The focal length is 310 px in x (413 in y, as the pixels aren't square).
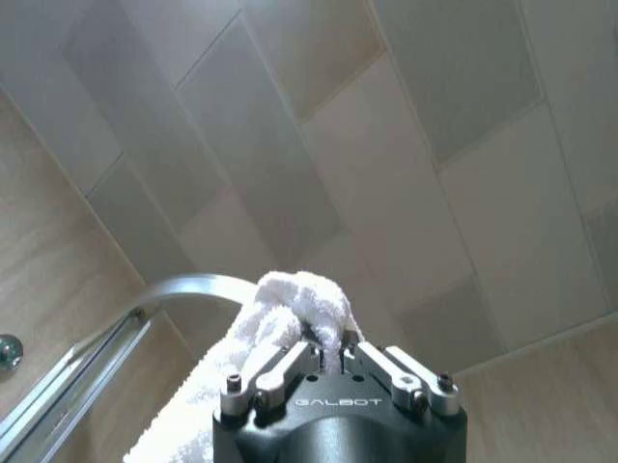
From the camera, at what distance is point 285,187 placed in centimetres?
97.2

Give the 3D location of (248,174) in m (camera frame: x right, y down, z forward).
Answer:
(-0.200, -0.146, 0.986)

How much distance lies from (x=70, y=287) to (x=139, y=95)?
560mm

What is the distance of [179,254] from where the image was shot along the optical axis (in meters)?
1.17

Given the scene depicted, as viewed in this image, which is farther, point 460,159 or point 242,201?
point 242,201

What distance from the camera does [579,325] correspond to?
3.037 ft

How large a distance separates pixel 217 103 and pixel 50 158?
0.75 m

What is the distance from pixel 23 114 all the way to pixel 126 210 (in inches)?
17.39

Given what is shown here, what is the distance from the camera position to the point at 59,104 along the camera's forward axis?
3.585 ft

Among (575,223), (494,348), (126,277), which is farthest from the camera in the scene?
(126,277)

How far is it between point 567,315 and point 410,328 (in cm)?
44.9

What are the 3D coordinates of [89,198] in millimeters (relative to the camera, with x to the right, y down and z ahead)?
(-852, -108, 1188)

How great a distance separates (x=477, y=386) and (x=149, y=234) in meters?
1.22

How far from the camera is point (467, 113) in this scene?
0.80 meters

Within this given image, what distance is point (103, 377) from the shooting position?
71.4 cm

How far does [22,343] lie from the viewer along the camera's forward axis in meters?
0.91

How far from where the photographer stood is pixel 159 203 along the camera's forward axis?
111.6cm

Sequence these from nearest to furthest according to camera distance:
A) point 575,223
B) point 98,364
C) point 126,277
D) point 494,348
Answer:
point 98,364, point 575,223, point 494,348, point 126,277

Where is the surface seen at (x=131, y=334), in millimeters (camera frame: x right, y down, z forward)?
(-460, 188, 793)

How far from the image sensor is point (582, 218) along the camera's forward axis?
2.716 feet

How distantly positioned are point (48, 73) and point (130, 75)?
0.33 meters

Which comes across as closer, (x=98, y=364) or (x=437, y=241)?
(x=98, y=364)

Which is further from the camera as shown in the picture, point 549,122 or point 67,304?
point 67,304
